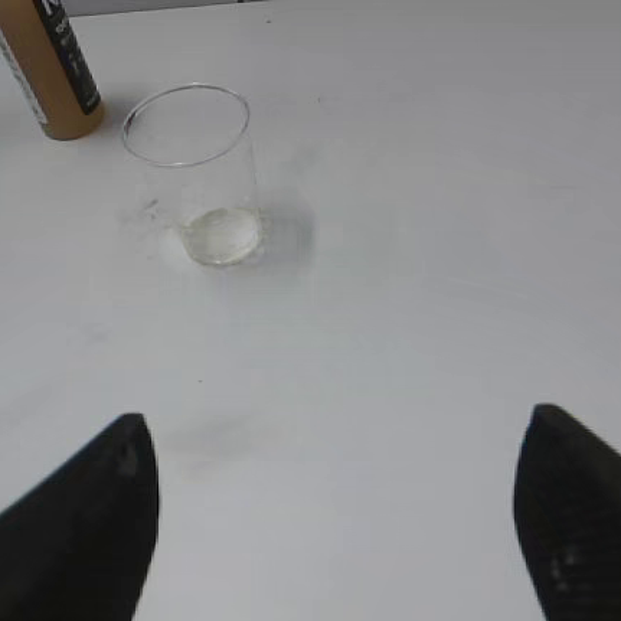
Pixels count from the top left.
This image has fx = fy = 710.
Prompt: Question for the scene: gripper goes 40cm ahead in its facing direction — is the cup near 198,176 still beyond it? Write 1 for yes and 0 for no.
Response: 0

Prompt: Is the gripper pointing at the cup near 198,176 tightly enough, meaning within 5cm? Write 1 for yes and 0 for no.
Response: 0

